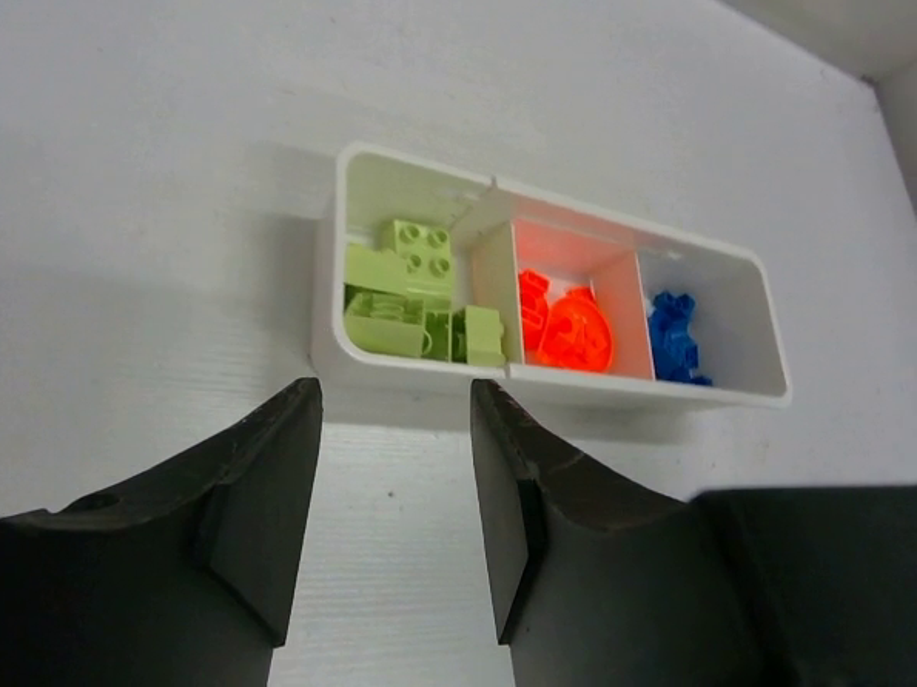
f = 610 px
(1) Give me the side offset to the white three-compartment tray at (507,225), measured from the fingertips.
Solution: The left/right displacement of the white three-compartment tray relative to the tool tip is 4.8 centimetres to the right.
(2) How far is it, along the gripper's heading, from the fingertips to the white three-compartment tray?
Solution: Depth-wise, along the approach, the white three-compartment tray lies in front of the fingers by 15.5 centimetres.
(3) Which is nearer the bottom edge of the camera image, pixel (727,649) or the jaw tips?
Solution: Pixel (727,649) is closer to the bottom edge than the jaw tips.
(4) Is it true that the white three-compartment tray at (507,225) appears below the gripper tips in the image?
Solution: No.
